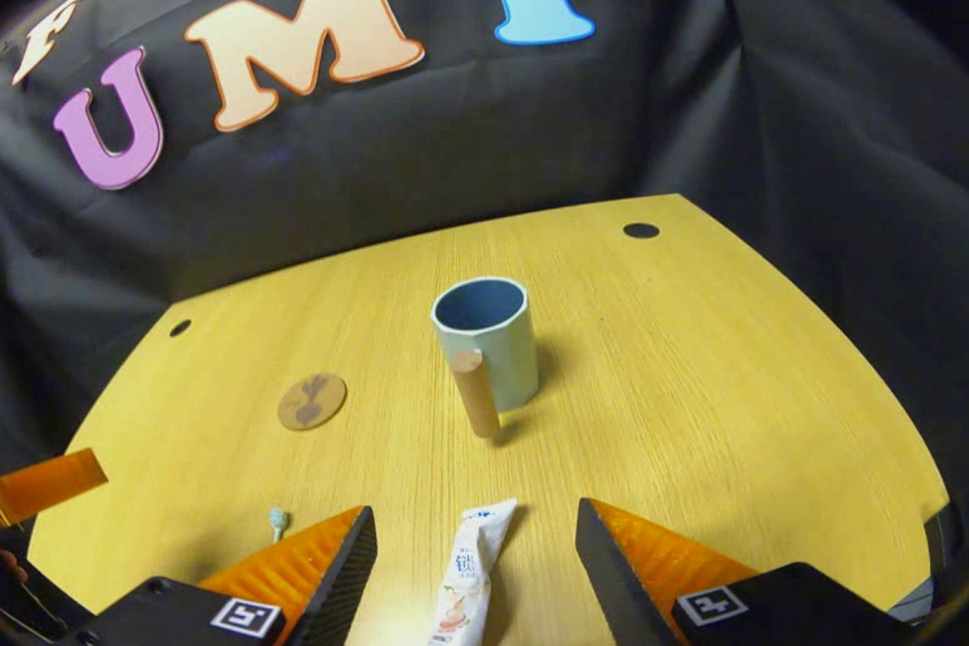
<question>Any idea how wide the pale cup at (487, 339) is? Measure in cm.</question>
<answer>I'd say 6.8 centimetres.</answer>
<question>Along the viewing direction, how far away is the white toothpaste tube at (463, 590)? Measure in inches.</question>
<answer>Roughly 7.9 inches.</answer>
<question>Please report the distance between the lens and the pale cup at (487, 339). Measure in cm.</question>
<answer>About 28.4 centimetres.</answer>
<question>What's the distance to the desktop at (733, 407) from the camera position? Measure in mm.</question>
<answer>Roughly 277 millimetres.</answer>
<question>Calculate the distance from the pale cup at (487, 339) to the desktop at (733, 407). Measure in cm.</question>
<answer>About 21.5 centimetres, straight-line.</answer>
